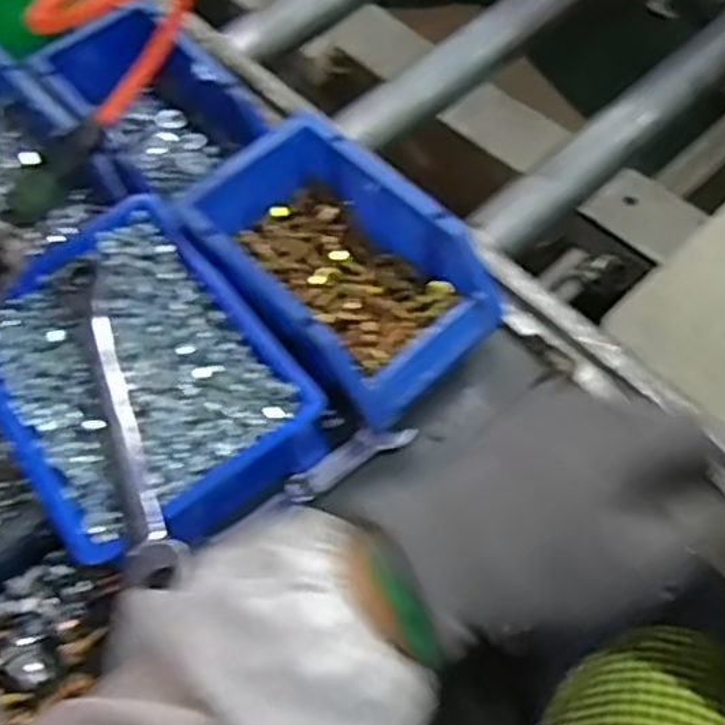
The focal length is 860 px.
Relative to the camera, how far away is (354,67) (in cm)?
103.3

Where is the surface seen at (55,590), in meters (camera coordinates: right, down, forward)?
(-0.167, 0.124, 0.467)

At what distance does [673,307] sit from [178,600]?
39.2cm

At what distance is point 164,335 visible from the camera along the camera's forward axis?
0.51 meters

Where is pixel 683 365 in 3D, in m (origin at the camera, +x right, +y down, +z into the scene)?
(0.201, 0.002, 0.535)

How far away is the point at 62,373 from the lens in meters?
0.50

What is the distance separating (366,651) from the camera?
0.26 metres

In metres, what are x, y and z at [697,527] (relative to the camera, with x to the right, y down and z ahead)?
(0.119, 0.059, 0.304)

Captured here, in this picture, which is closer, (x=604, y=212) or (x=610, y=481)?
(x=610, y=481)

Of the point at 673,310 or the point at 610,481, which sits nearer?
the point at 610,481

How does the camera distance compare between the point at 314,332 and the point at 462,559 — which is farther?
the point at 314,332

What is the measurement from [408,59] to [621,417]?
81.4cm

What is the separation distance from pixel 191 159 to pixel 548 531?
428 millimetres

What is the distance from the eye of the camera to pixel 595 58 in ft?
5.68

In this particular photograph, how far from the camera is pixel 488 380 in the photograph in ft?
1.75

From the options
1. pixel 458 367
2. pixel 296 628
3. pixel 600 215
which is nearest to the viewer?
pixel 296 628

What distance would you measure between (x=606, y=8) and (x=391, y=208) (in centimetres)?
142.0

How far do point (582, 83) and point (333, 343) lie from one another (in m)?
1.47

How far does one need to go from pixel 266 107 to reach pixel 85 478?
0.34 m

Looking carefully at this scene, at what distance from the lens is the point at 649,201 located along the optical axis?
2.847 feet

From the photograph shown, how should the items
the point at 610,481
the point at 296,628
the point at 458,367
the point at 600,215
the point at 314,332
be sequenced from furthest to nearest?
the point at 600,215, the point at 458,367, the point at 314,332, the point at 610,481, the point at 296,628

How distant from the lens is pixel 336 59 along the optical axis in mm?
1043

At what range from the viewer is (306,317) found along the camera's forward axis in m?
0.46
